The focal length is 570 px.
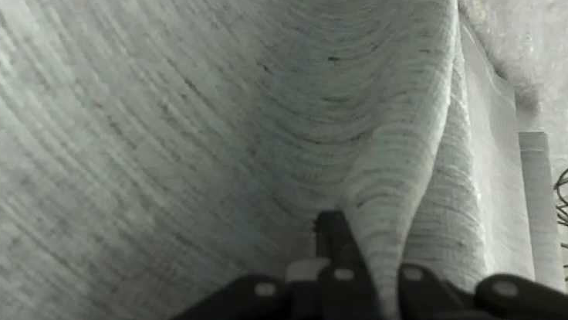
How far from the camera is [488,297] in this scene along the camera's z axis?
122 mm

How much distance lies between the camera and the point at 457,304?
117 millimetres

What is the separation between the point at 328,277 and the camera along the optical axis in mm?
127

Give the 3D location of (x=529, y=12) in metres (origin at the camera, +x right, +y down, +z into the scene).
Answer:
(0.586, -0.352, 1.427)

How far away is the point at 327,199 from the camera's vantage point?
18.1cm

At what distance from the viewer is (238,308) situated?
4.39 inches

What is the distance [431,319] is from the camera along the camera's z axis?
0.11 metres

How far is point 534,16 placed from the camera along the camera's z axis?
143.1 cm

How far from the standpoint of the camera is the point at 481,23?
1462mm

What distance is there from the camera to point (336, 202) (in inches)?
6.75
